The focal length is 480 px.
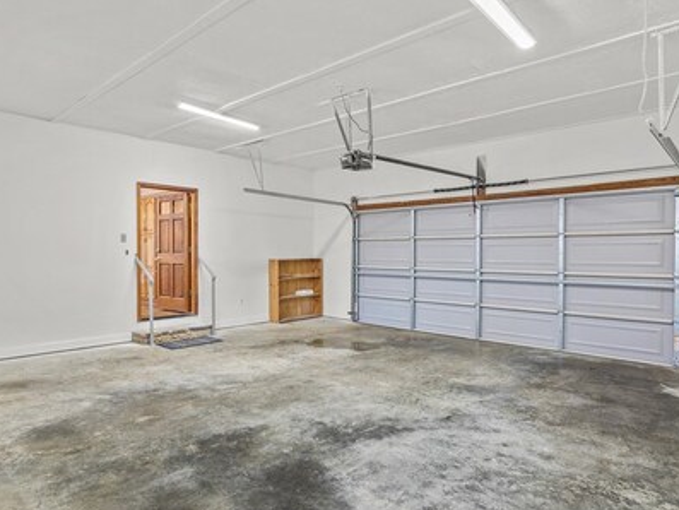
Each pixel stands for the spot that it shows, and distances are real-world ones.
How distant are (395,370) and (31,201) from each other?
16.2 ft

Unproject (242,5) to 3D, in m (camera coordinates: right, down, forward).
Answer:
(-0.69, -1.74, 3.39)

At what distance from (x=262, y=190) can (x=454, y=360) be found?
13.9 feet

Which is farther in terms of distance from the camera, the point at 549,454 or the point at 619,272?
the point at 619,272

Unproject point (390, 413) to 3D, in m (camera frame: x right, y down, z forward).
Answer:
(0.41, 1.29, 3.93)

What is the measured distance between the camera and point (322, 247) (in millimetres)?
9743

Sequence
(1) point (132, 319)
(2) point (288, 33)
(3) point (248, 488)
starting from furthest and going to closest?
(1) point (132, 319)
(2) point (288, 33)
(3) point (248, 488)

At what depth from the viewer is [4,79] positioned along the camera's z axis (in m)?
4.69

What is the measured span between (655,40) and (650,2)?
712 millimetres

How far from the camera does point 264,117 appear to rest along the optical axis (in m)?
6.10

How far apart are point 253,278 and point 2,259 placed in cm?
400

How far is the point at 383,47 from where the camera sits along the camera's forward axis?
161 inches

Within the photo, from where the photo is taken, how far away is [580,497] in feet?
8.53

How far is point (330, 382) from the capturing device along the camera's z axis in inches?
190

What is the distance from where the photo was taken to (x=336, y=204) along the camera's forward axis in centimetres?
904

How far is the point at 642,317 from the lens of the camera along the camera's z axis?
6.09m

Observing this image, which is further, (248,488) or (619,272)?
(619,272)

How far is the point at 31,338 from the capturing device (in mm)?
5891

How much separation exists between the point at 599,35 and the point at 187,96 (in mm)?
3962

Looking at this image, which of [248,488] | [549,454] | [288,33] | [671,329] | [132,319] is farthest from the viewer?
[132,319]

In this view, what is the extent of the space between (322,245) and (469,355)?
4.26 m

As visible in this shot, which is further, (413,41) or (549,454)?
(413,41)

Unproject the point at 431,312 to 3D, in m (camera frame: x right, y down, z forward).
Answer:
(1.53, 0.97, 8.14)
